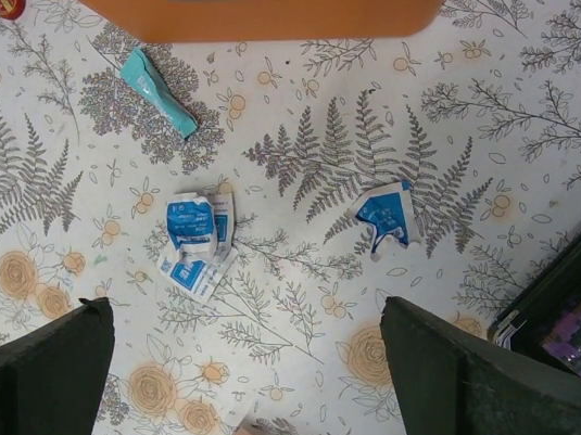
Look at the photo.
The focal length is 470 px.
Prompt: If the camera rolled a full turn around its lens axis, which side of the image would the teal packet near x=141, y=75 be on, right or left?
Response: Left

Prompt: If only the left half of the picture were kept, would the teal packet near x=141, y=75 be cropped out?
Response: No

